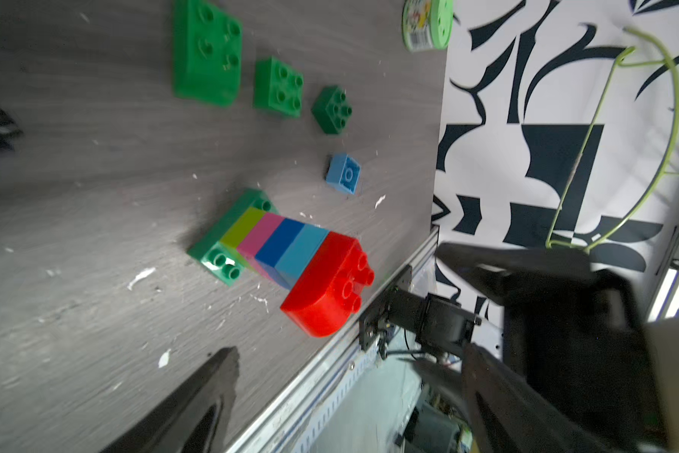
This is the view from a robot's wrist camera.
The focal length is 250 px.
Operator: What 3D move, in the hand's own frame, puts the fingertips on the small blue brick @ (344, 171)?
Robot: Left: 0.3cm, up: 0.6cm and forward: 20.6cm.
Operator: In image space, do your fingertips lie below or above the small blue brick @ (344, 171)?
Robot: Below.
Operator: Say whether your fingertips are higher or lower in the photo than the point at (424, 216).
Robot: Lower.
